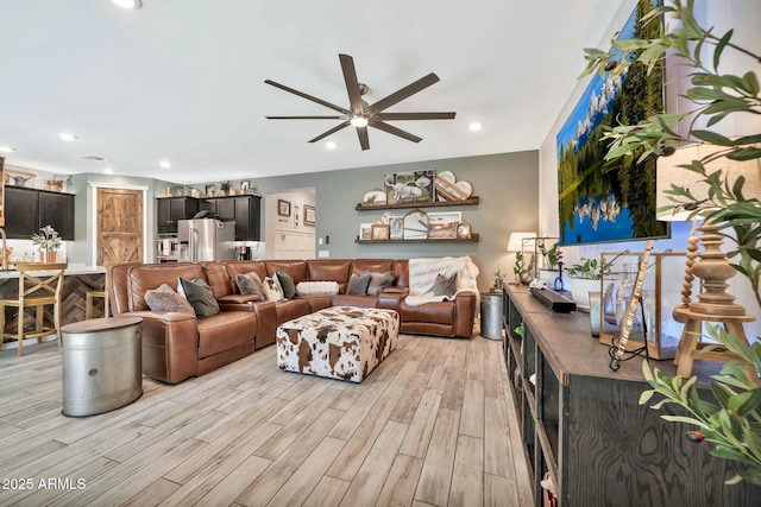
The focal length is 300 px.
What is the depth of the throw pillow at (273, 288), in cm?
399.8
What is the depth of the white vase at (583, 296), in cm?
152.1
